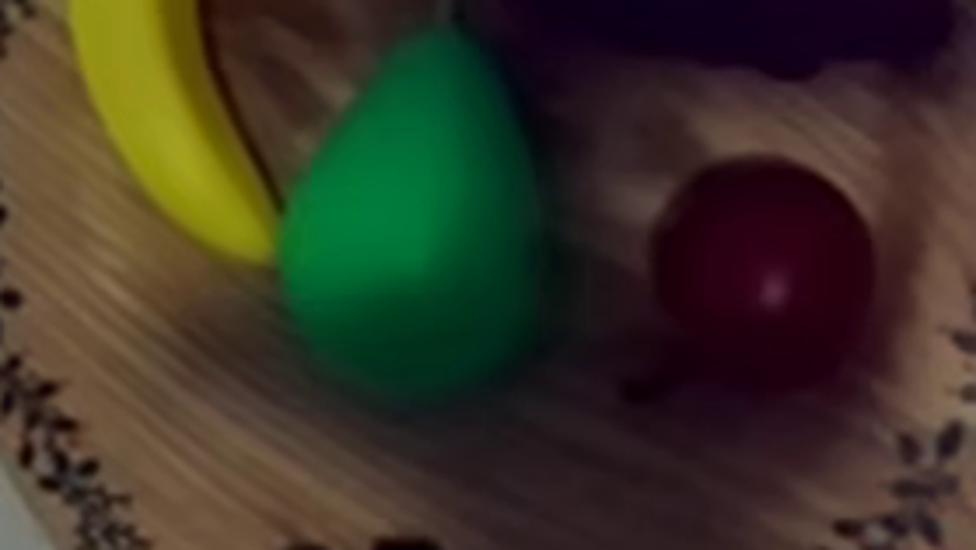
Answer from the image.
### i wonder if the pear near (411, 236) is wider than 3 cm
yes

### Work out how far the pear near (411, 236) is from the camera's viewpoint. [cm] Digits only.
27.7

